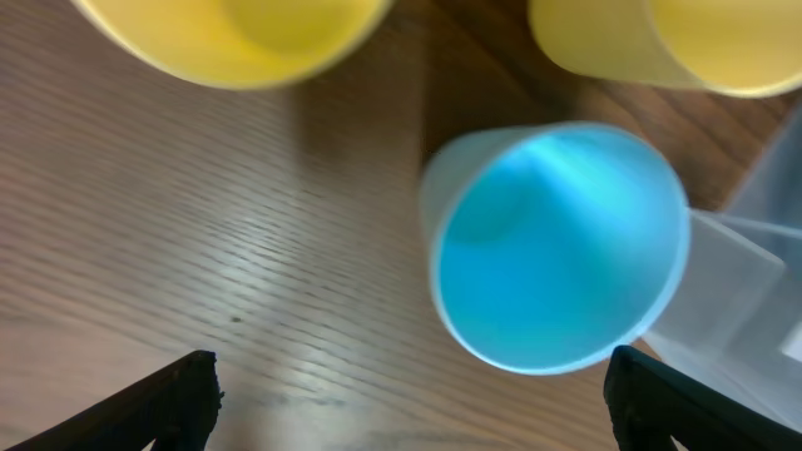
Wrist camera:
you're the gripper. is the yellow bowl @ [305, 26] less than 22 centimetres from your fingertips? Yes or no?
yes
